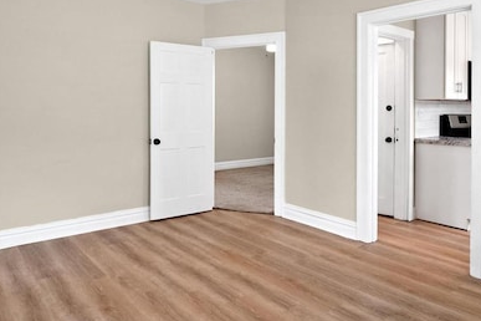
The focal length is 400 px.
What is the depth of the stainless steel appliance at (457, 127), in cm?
502.0
